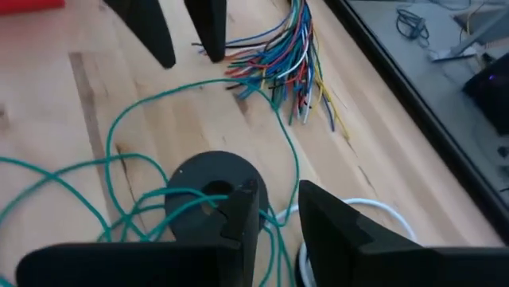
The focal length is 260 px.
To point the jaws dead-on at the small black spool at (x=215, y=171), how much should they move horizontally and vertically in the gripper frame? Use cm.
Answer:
3.8 cm to the left / 2.2 cm down
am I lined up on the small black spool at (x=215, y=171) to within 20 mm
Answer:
no
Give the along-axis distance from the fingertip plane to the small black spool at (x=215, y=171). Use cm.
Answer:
around 6.1 cm
